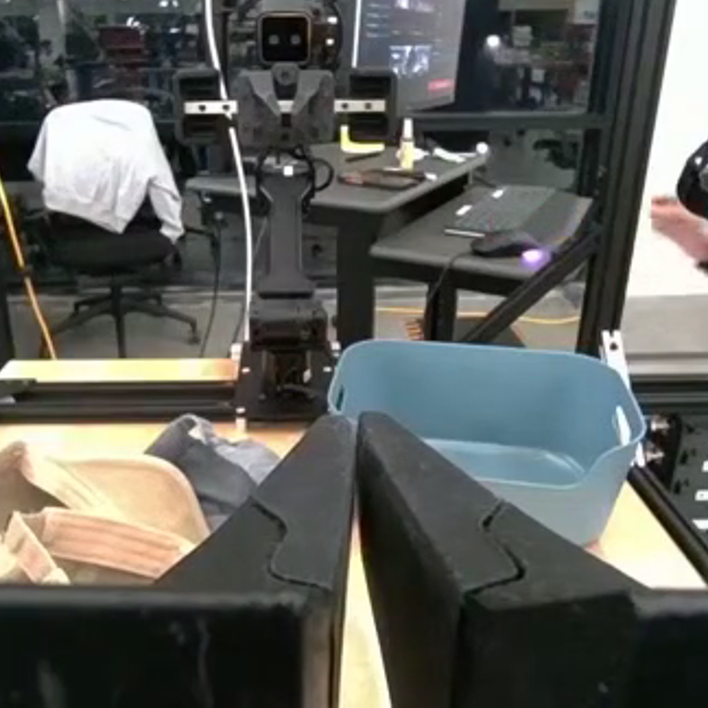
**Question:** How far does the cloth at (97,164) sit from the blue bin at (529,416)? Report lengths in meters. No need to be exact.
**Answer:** 2.6 m

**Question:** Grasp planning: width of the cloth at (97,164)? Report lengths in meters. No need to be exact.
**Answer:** 0.6 m

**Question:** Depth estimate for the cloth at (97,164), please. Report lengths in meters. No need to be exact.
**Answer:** 2.9 m

